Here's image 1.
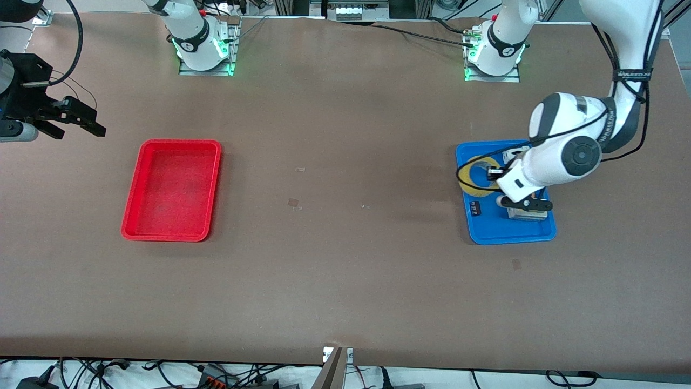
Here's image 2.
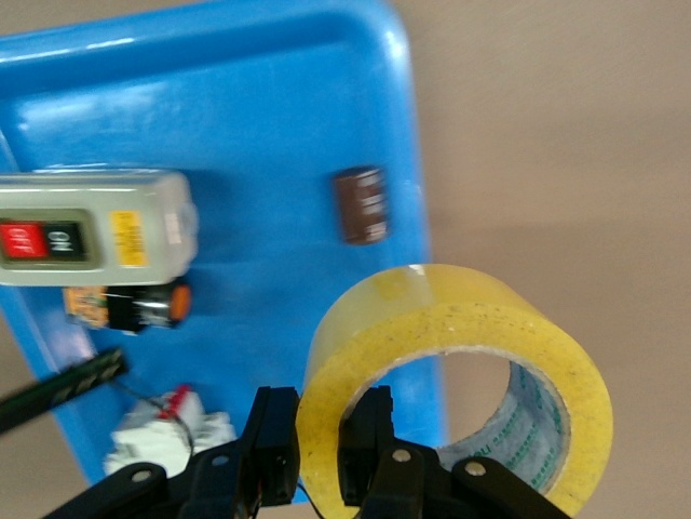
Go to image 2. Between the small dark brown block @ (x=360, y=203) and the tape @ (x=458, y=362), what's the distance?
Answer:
5.9 in
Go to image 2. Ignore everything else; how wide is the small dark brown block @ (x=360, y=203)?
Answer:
1.1 in
